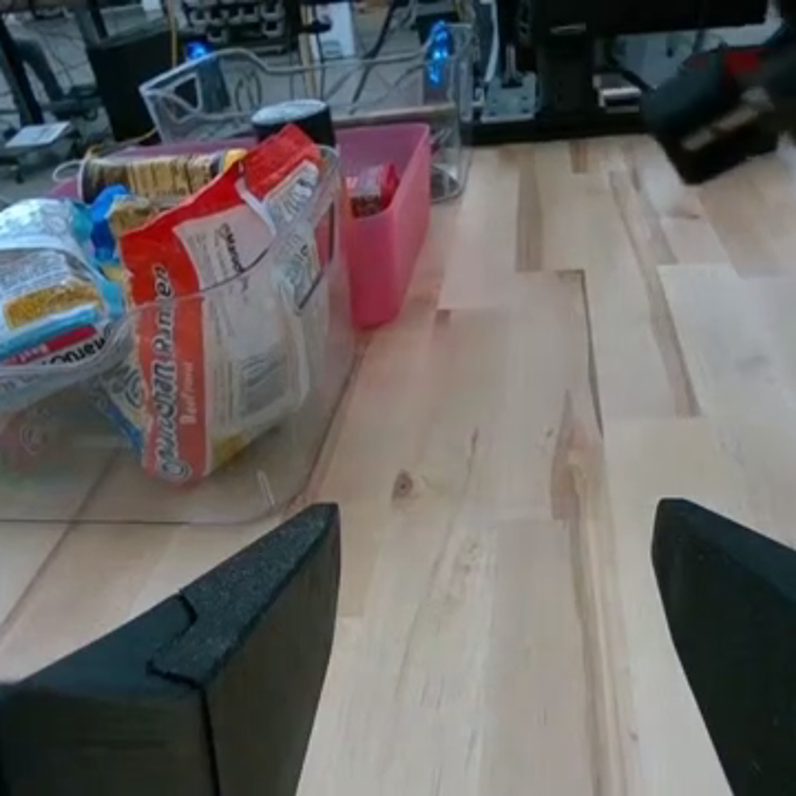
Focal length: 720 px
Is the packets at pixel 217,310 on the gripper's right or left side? left
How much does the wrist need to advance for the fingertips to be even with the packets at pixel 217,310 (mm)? 155 millimeters
